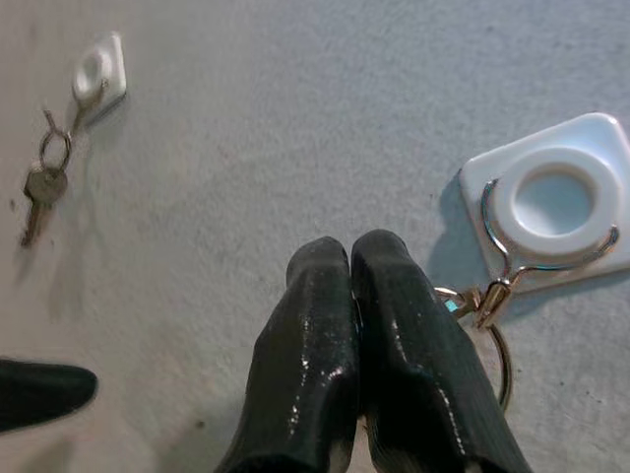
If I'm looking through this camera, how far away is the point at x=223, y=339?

177 millimeters or so.

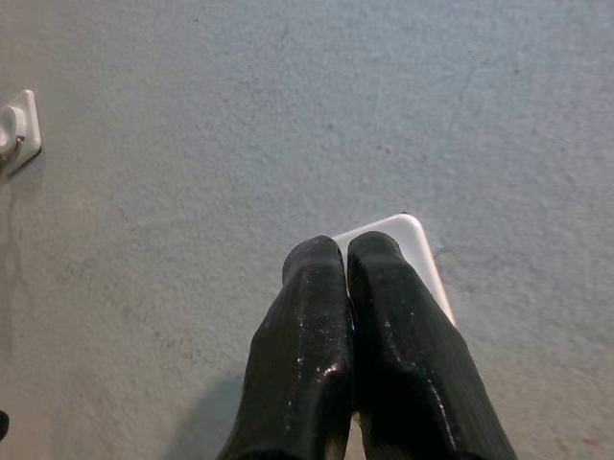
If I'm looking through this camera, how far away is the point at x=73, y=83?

243 millimeters or so.

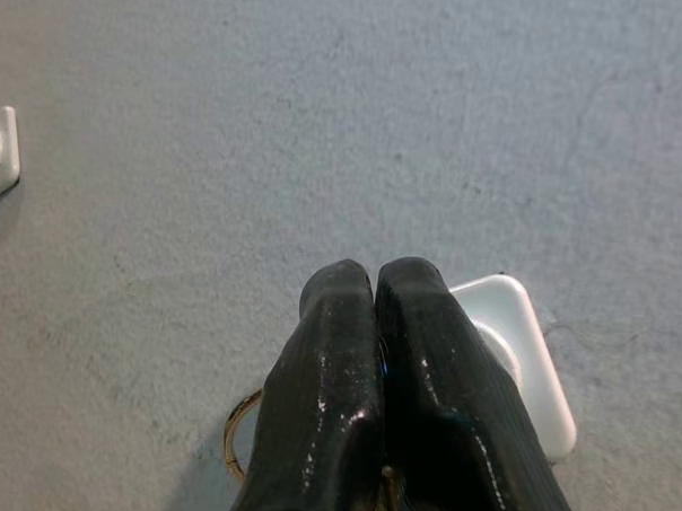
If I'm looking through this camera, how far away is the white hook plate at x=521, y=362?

106 millimeters or so.

